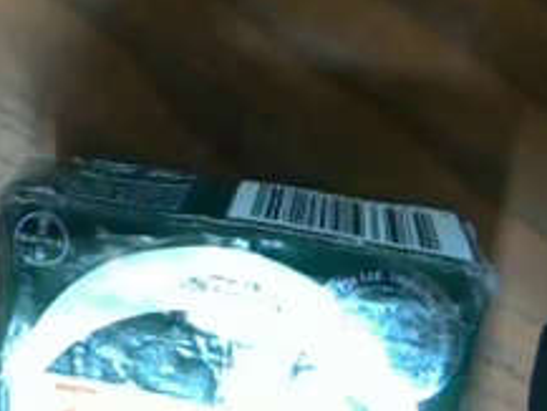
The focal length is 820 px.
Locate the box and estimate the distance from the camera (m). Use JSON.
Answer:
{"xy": [230, 389], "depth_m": 0.109}

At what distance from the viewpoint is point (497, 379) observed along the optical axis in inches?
5.13

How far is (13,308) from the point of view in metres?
0.109

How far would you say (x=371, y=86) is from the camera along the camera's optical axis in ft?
0.394

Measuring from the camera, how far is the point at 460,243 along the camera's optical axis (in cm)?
11.0

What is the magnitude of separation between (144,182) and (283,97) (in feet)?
0.080

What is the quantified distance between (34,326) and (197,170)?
1.36 inches

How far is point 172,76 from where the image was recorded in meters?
0.122

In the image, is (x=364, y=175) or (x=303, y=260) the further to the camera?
(x=364, y=175)

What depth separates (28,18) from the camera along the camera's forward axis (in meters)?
0.122

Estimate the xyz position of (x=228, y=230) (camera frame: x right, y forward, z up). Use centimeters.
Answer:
(-0.6, 10.4, -0.3)

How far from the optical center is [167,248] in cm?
10.5

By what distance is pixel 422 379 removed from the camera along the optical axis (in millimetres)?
105

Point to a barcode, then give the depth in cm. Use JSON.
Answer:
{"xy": [321, 205], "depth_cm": 11.5}

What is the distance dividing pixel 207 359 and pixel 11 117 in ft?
0.167

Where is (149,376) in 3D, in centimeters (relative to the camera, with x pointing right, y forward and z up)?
(-1.7, 11.0, -2.2)

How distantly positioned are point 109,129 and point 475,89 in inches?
2.13

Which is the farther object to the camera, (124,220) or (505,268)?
(505,268)
